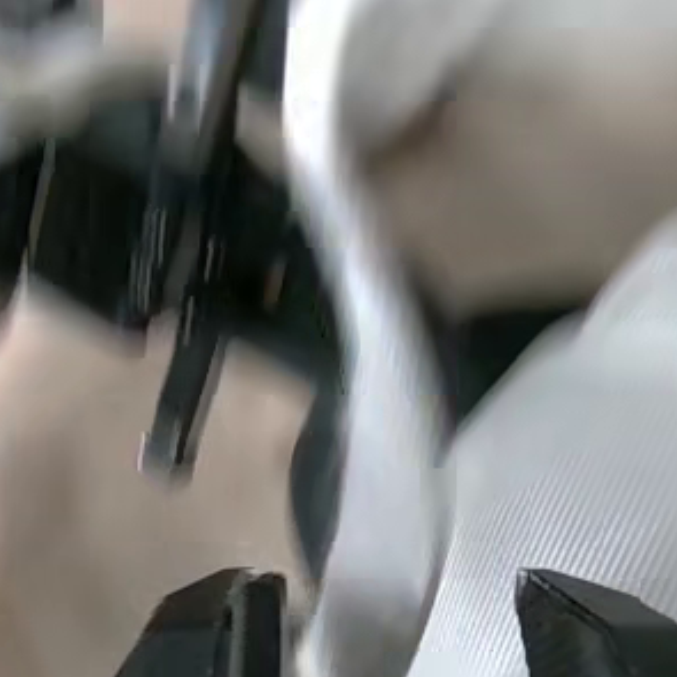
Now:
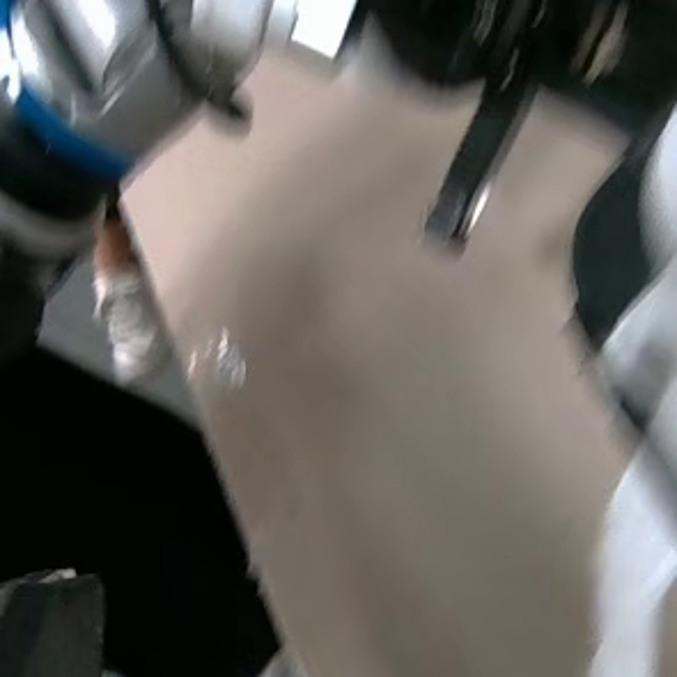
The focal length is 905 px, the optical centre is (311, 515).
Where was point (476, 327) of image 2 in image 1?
[220, 541]
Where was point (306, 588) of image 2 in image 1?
out of view
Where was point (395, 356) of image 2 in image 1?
[147, 568]
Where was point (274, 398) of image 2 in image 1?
[34, 604]
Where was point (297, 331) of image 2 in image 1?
[54, 529]
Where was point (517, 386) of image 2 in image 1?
hidden
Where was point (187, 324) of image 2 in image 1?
out of view
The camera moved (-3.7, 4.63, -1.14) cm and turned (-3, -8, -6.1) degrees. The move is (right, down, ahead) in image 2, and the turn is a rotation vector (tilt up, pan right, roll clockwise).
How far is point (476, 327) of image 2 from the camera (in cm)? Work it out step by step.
Same point in image 1: (220, 541)
Lens distortion: small
Without the rotation = (220, 541) rotated by (3, 8, 6.1) degrees = (347, 491)
Parallax in y = 491 − 327 = 164 px
Pixels from centre = 491 − 515 = -24 px
Depth = (focal length × move down − pixels from centre × move ahead) ÷ parallax = (905 × 4.63 − (-24) × (-1.14)) ÷ 164 = (4190.15 − 27.36) ÷ 164 = 4162.79 ÷ 164 = 25.4 cm
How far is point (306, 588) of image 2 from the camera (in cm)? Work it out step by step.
Same point in image 1: out of view, so can't triangulate
Estimated depth ≈ 26.8 cm
